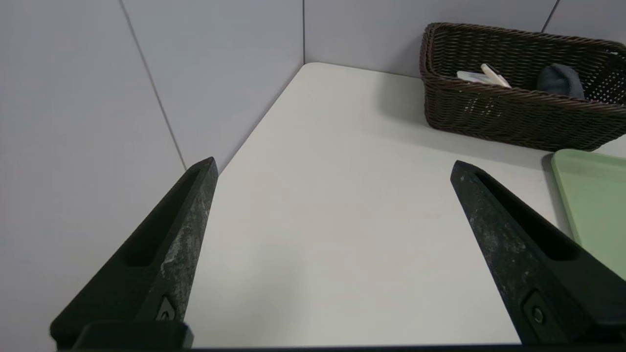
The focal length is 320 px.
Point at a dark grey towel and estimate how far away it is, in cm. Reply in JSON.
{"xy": [557, 81], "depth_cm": 45.9}
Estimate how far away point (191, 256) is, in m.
0.09
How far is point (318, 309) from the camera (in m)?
0.30
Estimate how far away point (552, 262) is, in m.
0.07
